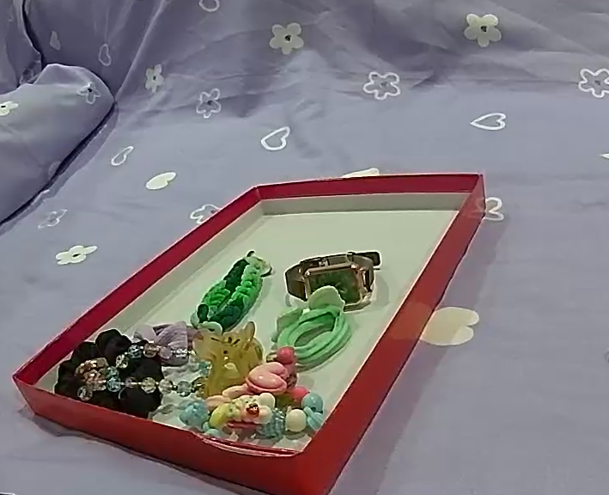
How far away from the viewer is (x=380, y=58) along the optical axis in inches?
23.68

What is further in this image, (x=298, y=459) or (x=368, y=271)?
(x=368, y=271)

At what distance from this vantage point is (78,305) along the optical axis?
397 mm

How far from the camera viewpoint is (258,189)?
489mm

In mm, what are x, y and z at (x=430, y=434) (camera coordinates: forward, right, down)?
(197, 52, 72)

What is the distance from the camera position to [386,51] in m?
0.594

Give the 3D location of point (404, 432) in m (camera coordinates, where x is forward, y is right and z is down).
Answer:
(0.202, 0.042, 0.073)

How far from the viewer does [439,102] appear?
1.808 ft

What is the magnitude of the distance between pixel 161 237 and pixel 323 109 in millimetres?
245

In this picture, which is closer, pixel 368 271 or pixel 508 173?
pixel 368 271

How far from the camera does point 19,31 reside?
839mm

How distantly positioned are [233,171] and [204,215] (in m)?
0.096

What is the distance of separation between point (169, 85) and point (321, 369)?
1.992 feet

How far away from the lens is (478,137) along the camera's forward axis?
48.2 centimetres

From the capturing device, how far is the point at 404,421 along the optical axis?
0.208m

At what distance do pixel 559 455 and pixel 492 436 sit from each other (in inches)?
1.13

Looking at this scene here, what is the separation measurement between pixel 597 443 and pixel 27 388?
11.52 inches

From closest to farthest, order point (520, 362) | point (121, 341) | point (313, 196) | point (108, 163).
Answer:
1. point (520, 362)
2. point (121, 341)
3. point (313, 196)
4. point (108, 163)

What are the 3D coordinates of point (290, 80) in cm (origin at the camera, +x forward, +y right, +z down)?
(63.5, -1.3, -20.8)

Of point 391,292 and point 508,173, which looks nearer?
point 391,292

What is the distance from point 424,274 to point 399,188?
167 millimetres

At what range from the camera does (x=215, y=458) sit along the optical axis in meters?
0.189

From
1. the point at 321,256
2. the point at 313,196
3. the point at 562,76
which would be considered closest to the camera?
the point at 321,256
